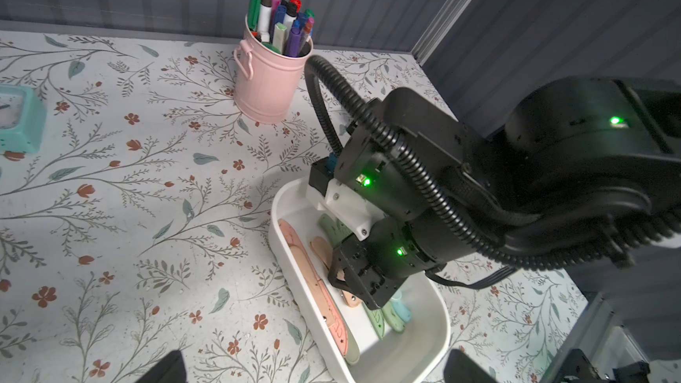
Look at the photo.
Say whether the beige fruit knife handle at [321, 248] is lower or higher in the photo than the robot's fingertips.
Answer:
higher
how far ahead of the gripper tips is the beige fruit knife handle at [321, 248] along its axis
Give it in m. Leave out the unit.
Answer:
0.241
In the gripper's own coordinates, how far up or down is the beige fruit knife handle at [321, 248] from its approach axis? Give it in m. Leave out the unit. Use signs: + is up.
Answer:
-0.117
